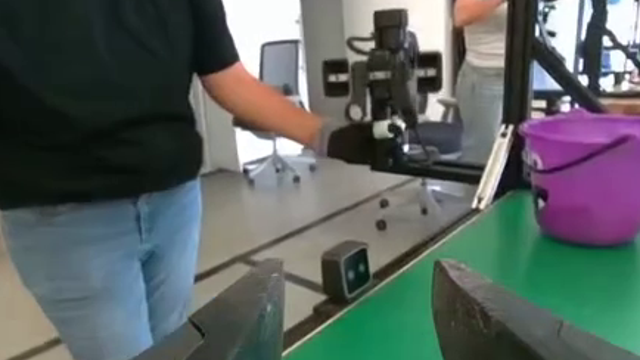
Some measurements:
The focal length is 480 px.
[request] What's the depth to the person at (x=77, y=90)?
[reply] 598mm
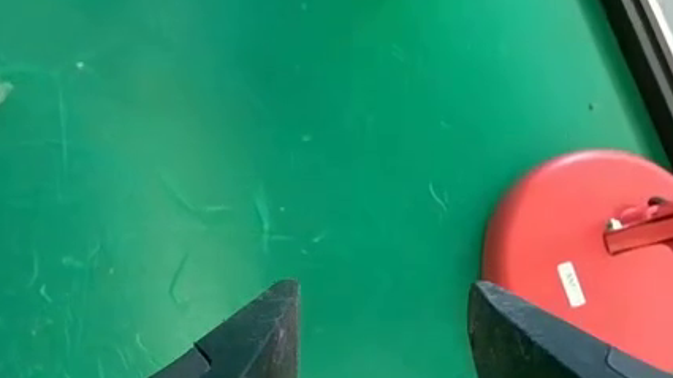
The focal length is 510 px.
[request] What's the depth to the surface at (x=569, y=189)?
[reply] 311mm
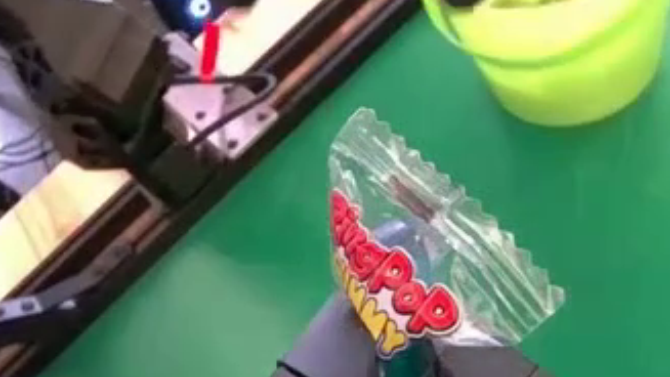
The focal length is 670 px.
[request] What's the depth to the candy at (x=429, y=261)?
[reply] 92mm
